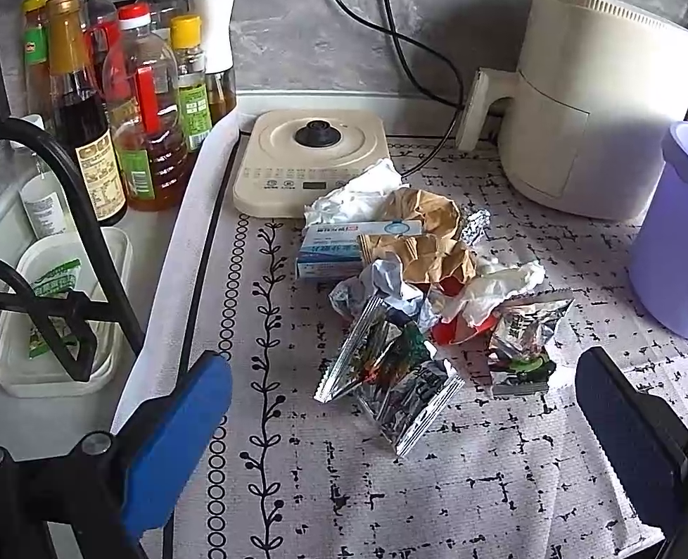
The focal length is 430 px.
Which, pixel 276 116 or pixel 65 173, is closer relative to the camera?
pixel 65 173

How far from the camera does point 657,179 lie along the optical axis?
41.1cm

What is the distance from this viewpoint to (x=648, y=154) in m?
0.380

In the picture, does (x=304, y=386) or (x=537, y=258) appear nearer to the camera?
(x=304, y=386)

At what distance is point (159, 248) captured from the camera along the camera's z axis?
1.326 feet

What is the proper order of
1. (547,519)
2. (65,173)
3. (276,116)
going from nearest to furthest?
1. (65,173)
2. (547,519)
3. (276,116)

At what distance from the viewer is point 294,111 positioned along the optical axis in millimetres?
561

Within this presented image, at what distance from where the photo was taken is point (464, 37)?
20.12 inches

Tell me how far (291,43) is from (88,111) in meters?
0.293

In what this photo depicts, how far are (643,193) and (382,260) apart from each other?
0.351 meters

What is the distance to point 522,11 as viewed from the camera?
0.478m

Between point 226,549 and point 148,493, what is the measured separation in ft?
0.621

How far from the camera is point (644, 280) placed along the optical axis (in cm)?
34.9

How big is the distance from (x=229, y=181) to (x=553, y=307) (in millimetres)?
374

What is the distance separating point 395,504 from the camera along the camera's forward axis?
24.6cm

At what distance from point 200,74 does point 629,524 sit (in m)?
0.585

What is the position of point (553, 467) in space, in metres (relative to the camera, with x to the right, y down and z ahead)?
(0.140, 0.135, 0.256)

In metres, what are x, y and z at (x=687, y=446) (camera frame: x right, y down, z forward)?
(0.067, 0.037, 0.062)

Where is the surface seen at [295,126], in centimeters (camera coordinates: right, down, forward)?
(-6.5, -19.5, 53.2)

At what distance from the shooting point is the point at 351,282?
33.4 cm

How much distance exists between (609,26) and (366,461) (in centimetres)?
42.9

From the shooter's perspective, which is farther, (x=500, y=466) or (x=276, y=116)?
(x=276, y=116)

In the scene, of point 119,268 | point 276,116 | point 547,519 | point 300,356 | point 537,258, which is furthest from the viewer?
point 276,116
